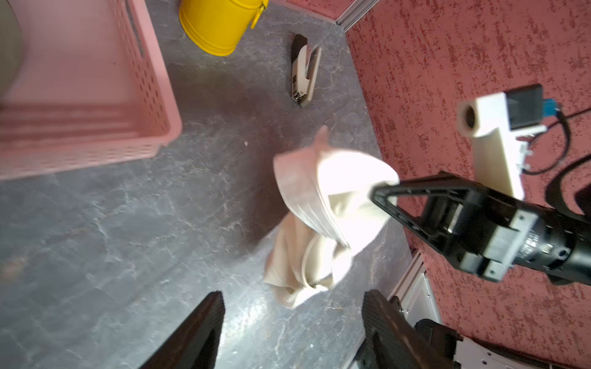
[request] Give your best guess for how wide the stapler is. Use cm. Tell me briefly.
[reply] 5.6 cm or so.
[request] Can you tell how far the stapler is from the camera in cm? Tell me briefly.
[reply] 45.3 cm.
[request] What's the span of the stapler along its longest direction in cm? Tell me briefly.
[reply] around 13.4 cm
[request] How far away does the pink basket sit from the point where this was shot in cm? Tell me briefly.
[reply] Somewhere near 23.1 cm.
